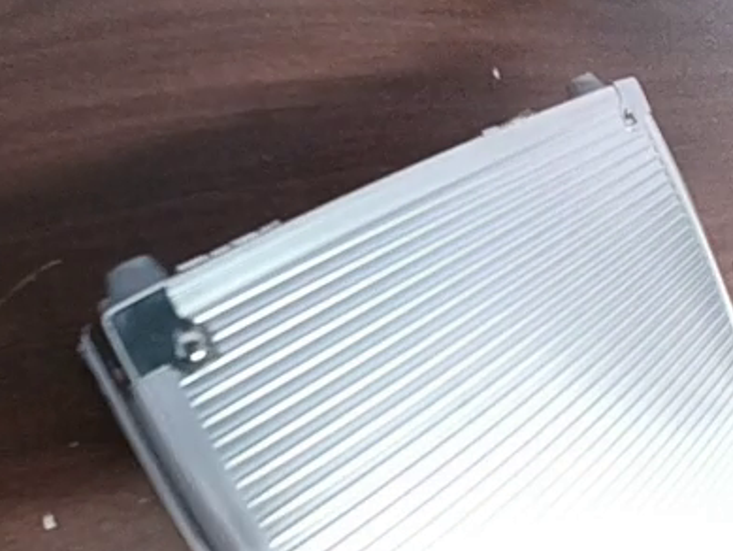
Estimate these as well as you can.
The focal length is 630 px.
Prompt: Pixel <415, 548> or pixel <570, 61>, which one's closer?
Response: pixel <415, 548>

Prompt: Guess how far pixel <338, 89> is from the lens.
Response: 0.23 m

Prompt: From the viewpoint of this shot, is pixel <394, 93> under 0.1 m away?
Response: no

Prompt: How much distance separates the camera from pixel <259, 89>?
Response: 0.22 m

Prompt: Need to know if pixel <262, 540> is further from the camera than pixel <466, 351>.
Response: no

